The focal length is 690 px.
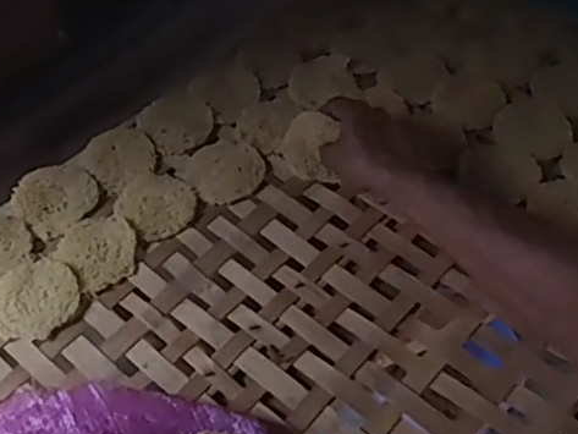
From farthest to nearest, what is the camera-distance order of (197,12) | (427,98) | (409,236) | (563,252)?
(197,12) → (427,98) → (409,236) → (563,252)

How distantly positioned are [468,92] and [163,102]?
0.334m

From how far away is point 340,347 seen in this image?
1.912 ft

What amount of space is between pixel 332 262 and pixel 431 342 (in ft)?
0.391

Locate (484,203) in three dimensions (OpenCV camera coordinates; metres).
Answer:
(0.149, -0.010, 0.515)

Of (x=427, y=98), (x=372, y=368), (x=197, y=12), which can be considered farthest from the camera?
(x=197, y=12)

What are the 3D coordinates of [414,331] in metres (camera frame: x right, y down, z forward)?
(0.108, 0.098, 0.585)

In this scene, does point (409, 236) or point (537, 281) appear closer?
point (537, 281)

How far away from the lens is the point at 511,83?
2.454ft

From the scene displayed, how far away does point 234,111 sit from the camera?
75.4 cm

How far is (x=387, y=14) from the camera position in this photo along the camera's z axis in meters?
0.824

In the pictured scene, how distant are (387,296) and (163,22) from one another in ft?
2.031

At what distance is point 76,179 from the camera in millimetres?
704

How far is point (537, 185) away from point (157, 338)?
38.5cm

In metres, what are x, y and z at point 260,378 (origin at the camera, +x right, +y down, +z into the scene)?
(-0.023, 0.133, 0.574)

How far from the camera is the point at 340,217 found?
0.665 m

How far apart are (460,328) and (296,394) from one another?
14.8 centimetres

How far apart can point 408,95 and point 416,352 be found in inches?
11.77

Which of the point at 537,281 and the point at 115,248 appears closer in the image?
the point at 537,281

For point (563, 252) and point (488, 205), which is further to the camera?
point (488, 205)

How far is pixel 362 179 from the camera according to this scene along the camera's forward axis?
0.607m

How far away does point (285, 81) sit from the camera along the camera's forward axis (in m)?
0.778

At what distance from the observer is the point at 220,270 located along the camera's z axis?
642mm
